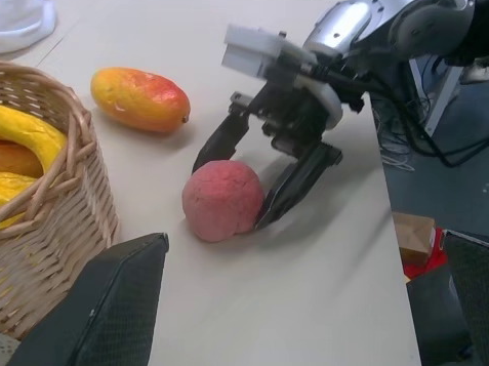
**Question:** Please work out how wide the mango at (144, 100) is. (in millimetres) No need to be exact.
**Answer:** 52 millimetres

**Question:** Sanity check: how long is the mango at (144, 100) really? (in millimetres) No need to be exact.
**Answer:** 98 millimetres

